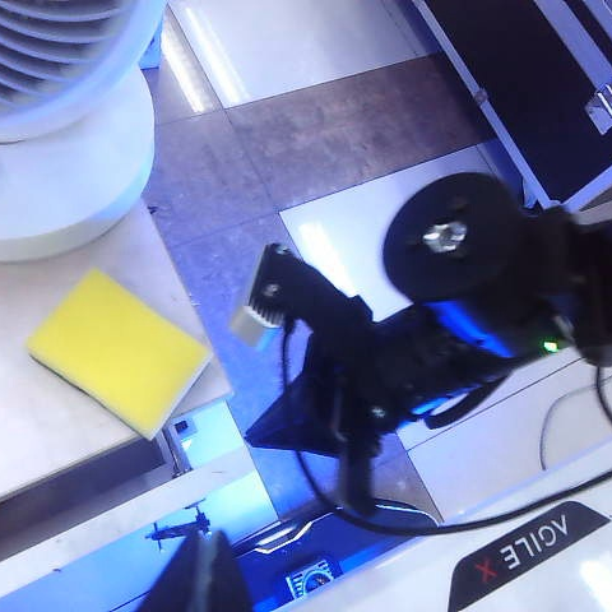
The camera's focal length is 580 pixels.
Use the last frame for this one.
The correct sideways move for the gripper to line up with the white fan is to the left.
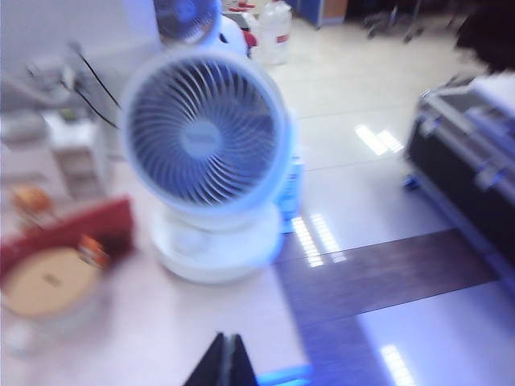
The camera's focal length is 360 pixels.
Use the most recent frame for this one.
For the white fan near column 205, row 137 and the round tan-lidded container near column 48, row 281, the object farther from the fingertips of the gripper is the round tan-lidded container.
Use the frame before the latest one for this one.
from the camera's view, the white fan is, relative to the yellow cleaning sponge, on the left.
